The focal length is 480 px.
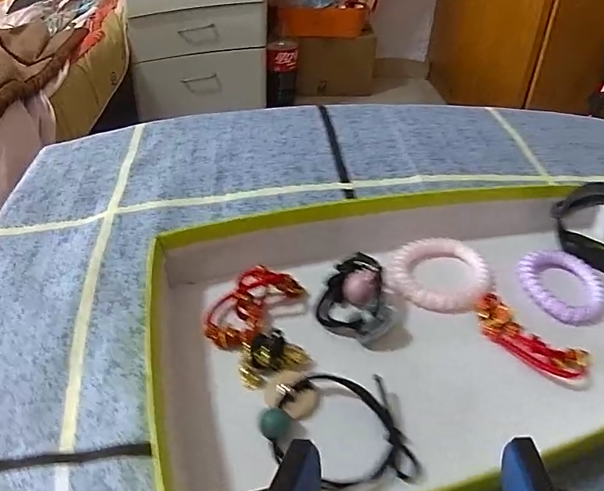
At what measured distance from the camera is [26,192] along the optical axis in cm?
32.5

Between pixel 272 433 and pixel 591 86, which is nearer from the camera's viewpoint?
pixel 272 433

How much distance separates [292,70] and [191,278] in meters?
1.376

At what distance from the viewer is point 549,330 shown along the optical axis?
217 mm

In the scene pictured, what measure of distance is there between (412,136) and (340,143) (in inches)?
2.26

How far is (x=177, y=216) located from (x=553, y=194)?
0.761ft

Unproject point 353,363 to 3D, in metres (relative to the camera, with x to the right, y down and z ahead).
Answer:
(0.022, 0.052, 0.207)

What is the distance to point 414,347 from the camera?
8.36 inches

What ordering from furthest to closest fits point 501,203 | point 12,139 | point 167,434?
point 12,139
point 501,203
point 167,434

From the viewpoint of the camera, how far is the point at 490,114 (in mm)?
404

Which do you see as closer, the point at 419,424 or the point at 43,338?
the point at 419,424

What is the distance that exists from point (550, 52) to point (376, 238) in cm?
98.2

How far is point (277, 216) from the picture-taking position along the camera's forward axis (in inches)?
9.54

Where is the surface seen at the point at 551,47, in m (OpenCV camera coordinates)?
(0.543, -0.487, 0.949)

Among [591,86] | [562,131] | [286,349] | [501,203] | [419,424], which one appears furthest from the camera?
[591,86]

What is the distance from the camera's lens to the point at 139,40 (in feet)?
3.930

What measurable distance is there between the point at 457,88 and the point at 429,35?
1.251ft

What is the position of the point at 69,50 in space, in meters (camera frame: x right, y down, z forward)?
(-0.572, -0.476, 0.995)

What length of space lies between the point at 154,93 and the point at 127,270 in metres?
1.197

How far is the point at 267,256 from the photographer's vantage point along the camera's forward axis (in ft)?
0.819

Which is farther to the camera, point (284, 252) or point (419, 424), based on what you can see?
point (284, 252)

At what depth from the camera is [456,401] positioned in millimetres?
189

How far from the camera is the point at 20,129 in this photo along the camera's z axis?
66.5cm
